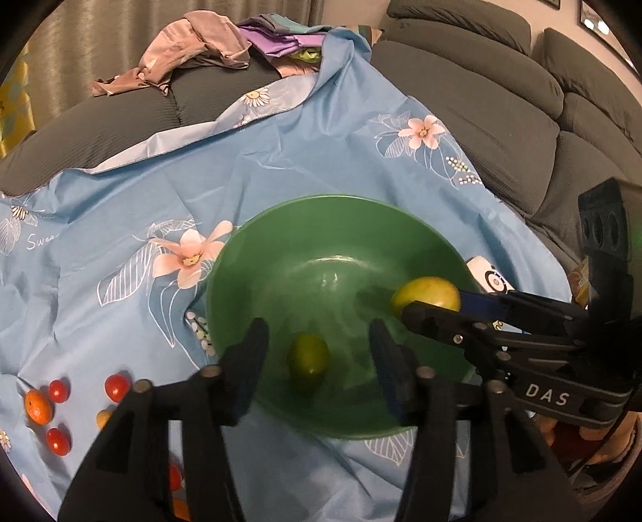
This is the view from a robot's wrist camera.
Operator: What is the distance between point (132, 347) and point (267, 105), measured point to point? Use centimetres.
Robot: 49.9 centimetres.
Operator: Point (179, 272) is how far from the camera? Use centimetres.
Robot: 21.5 centimetres.
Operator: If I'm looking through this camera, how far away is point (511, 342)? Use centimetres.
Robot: 7.9 centimetres.
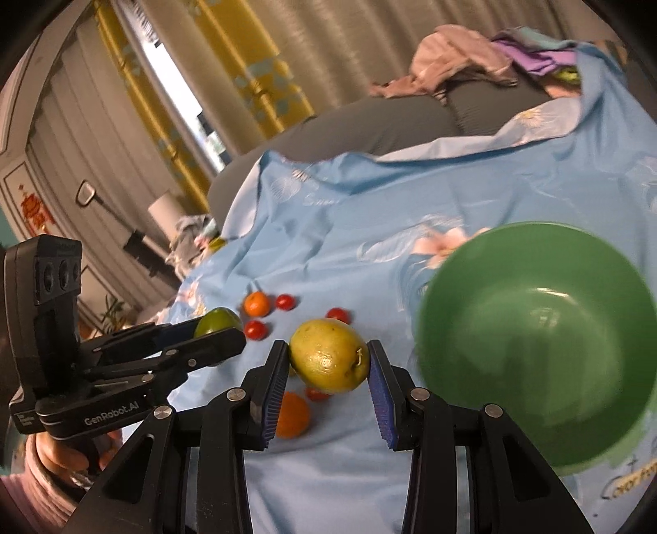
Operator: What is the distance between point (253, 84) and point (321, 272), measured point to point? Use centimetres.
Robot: 91.4 centimetres.
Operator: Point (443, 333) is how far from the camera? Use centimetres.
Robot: 19.0 centimetres.
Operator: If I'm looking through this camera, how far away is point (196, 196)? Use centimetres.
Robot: 115.4 centimetres.
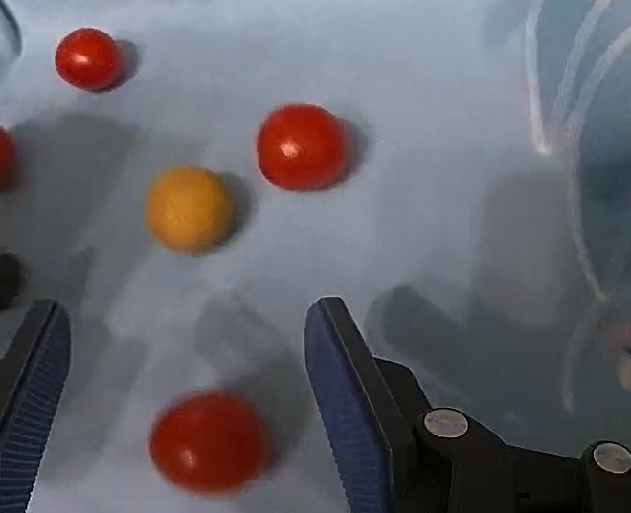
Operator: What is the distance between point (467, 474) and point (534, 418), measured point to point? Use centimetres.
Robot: 7.4 centimetres.
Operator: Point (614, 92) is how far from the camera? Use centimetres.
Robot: 14.7 centimetres.
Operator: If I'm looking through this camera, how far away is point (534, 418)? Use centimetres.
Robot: 14.0 centimetres.
